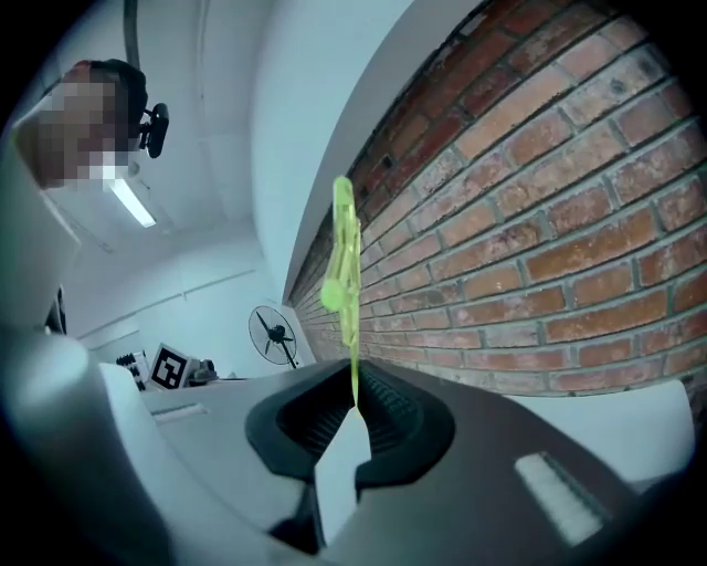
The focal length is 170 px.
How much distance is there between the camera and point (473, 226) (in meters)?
0.26

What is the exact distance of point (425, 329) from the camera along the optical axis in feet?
1.41

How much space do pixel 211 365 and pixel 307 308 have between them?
1393 mm

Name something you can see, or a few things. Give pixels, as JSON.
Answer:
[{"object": "star stick", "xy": [344, 260]}]

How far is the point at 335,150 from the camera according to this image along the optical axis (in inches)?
12.89

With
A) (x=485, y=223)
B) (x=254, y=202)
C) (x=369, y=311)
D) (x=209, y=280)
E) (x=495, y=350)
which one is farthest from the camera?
(x=209, y=280)

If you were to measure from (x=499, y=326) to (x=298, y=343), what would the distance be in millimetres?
2578

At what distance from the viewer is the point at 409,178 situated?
33.2 centimetres

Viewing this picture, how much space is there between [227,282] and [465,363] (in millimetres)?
3032

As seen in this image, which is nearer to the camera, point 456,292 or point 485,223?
point 485,223

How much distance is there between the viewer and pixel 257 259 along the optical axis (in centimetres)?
258.9

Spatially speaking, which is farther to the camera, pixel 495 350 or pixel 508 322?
pixel 495 350

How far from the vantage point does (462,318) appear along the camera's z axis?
32.9 cm

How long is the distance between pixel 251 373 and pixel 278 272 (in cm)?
180.5

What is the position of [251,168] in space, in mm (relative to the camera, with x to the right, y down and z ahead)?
(-1255, -1331, 1589)

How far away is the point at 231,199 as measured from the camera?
2061 mm

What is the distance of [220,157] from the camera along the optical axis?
4.438 ft

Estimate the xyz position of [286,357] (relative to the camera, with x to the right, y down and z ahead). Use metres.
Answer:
(-0.890, 1.001, 1.936)
